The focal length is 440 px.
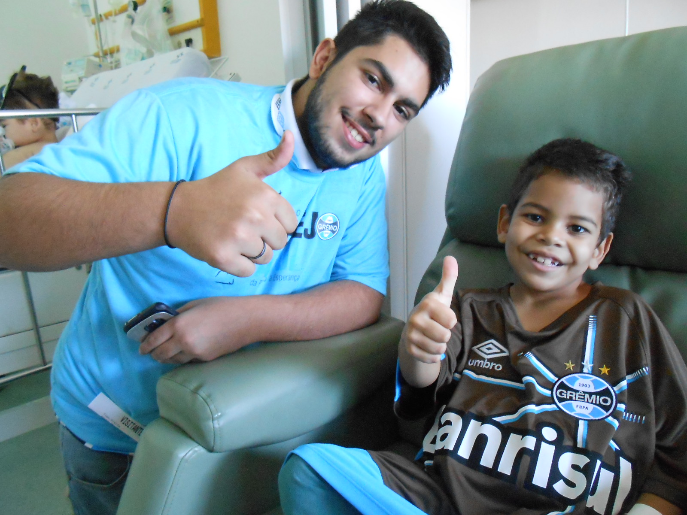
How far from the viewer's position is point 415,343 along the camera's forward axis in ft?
2.11

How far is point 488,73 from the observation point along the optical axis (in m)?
0.96

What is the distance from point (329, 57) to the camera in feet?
3.11

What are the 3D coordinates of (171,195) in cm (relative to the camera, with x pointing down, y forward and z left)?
(-8, 56, 22)

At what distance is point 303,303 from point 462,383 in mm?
327

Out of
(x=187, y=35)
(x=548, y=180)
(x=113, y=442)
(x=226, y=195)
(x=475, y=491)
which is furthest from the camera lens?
(x=187, y=35)

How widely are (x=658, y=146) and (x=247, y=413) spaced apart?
2.53ft

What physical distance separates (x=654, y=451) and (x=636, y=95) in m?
0.57

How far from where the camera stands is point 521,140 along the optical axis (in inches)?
33.6

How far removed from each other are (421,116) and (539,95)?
0.34 m

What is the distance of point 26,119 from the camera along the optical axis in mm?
1940

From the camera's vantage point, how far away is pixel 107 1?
2479 mm

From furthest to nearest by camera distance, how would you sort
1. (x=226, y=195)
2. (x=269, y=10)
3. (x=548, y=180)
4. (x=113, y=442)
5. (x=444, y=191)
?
1. (x=269, y=10)
2. (x=444, y=191)
3. (x=113, y=442)
4. (x=548, y=180)
5. (x=226, y=195)

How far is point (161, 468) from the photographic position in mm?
606

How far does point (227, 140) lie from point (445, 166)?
1.98ft

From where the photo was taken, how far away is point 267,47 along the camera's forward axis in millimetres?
1521

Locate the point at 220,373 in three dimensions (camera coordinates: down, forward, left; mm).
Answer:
(173, 660, 184)

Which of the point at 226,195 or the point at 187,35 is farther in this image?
the point at 187,35

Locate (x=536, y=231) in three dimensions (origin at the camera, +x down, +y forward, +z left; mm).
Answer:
(-44, 742, -324)

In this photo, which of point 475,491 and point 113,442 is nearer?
point 475,491

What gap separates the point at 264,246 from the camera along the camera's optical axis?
535mm

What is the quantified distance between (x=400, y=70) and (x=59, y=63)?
2949 mm
